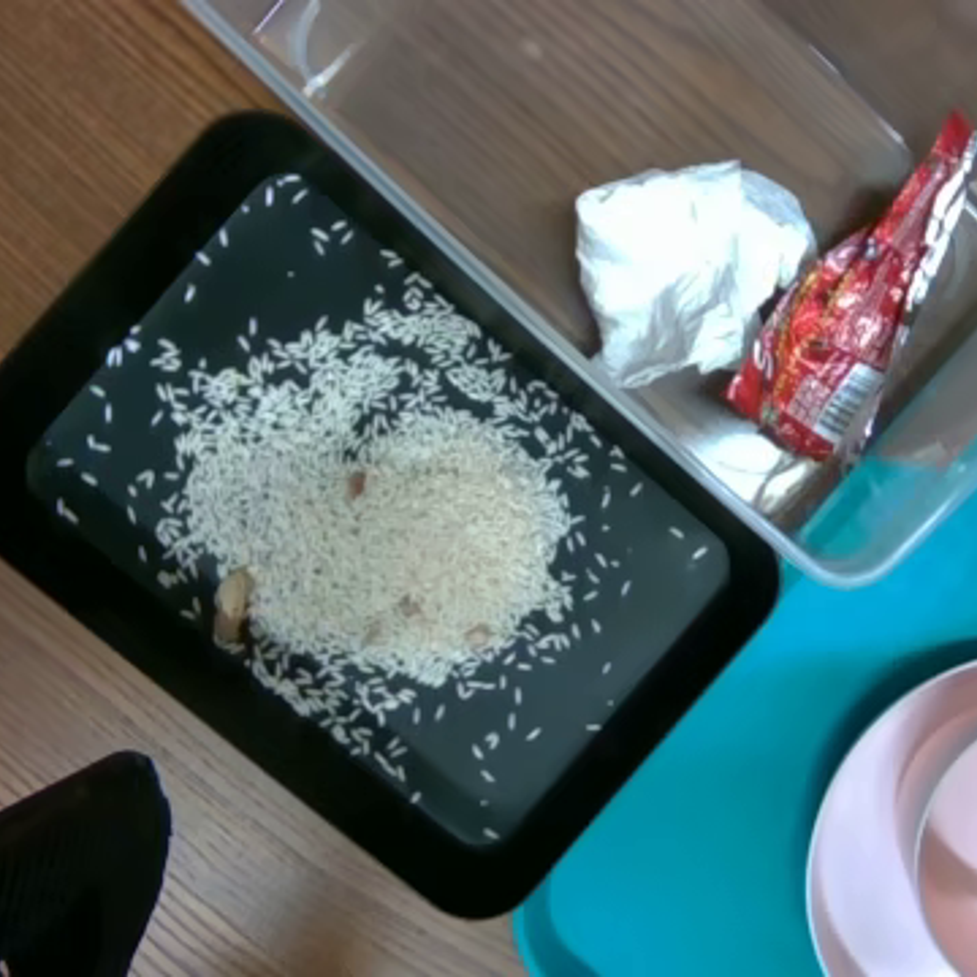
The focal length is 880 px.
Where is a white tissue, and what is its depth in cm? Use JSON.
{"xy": [693, 234], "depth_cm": 31.0}
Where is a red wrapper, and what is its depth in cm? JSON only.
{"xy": [810, 381], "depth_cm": 32.8}
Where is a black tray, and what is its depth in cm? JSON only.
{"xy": [470, 842], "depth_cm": 36.5}
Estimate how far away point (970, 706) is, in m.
0.355
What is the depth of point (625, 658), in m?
0.367
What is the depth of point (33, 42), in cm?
34.4
